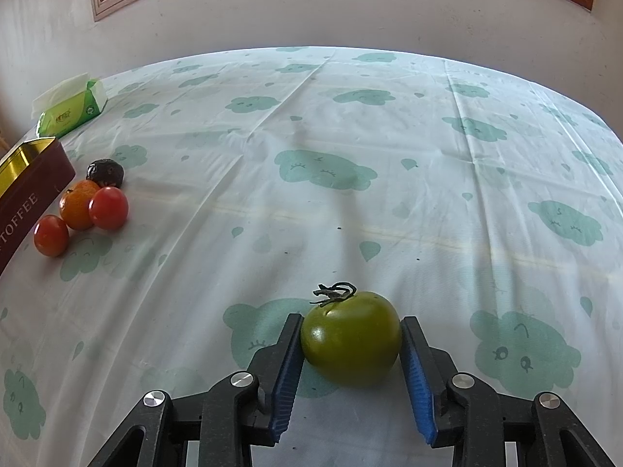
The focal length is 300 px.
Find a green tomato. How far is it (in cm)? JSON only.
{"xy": [350, 338], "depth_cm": 9.6}
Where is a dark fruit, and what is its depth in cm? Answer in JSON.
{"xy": [105, 172], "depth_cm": 17.2}
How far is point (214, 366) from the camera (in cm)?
11.4
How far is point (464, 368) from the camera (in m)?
0.117
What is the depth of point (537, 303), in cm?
13.8
